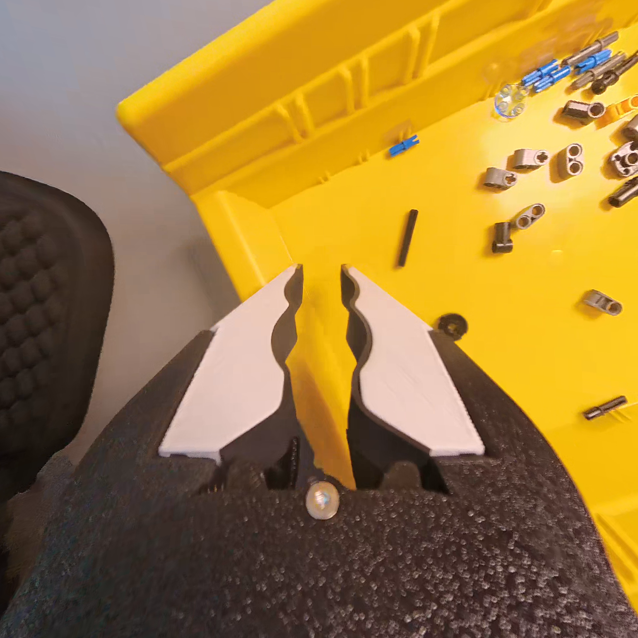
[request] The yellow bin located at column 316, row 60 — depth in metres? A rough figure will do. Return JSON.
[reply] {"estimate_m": 0.09}
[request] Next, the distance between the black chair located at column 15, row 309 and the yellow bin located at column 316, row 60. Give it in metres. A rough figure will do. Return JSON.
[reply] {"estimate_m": 0.22}
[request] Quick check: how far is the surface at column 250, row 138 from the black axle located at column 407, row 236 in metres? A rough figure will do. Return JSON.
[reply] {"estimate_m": 0.09}
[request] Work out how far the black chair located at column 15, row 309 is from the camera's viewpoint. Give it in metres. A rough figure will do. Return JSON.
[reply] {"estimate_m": 0.19}
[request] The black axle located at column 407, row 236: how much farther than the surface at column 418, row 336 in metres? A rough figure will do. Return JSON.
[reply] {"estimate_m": 0.07}
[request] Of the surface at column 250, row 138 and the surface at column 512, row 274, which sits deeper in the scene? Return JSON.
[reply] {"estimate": "surface at column 512, row 274"}
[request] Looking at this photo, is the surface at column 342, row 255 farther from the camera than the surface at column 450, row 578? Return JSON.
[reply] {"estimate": true}
